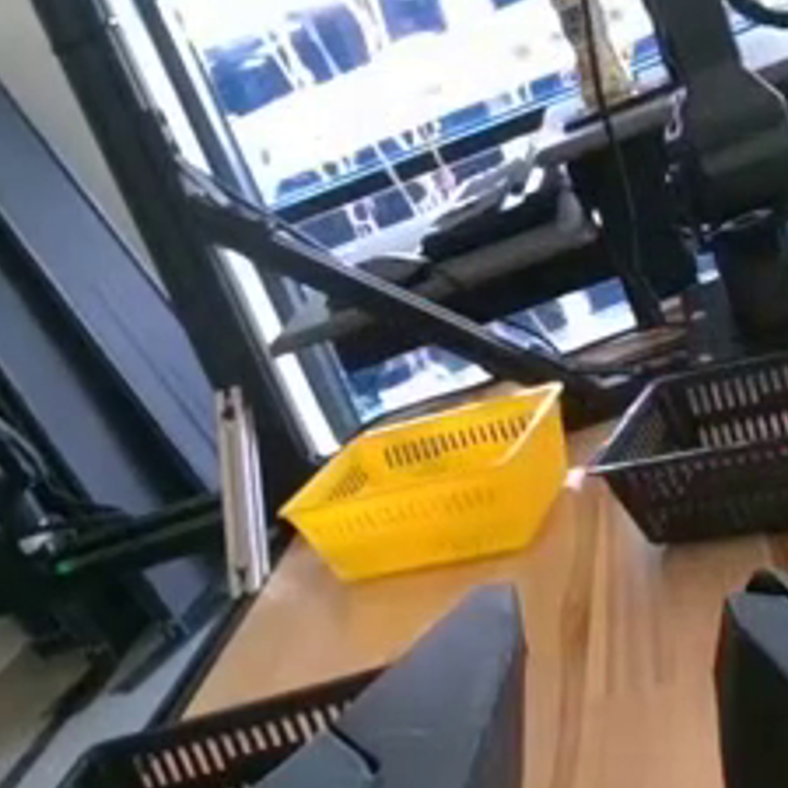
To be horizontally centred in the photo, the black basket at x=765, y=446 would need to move left.
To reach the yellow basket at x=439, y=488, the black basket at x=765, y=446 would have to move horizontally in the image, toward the left.
